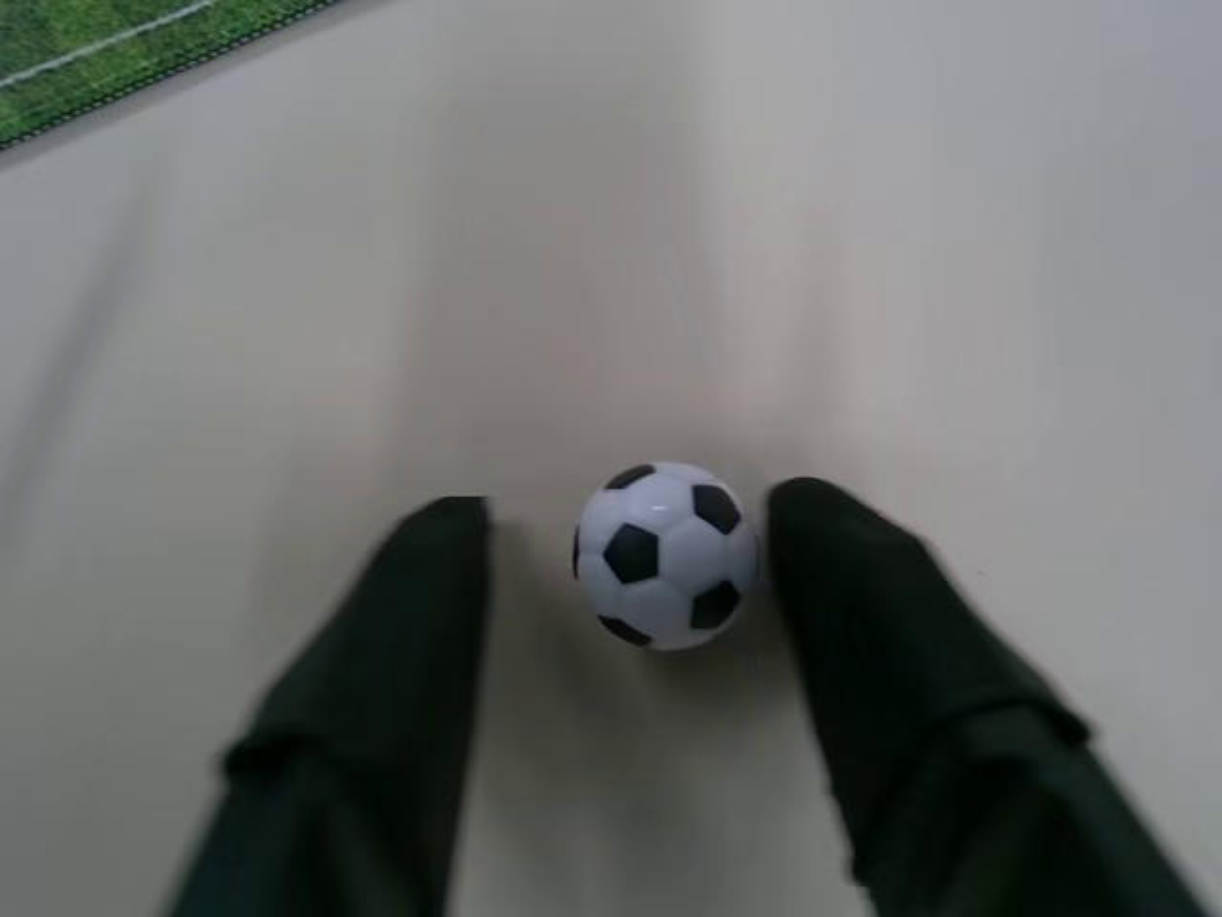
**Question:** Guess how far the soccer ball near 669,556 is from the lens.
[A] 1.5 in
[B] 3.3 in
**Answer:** B

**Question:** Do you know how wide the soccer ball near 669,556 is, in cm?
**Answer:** 2.1 cm

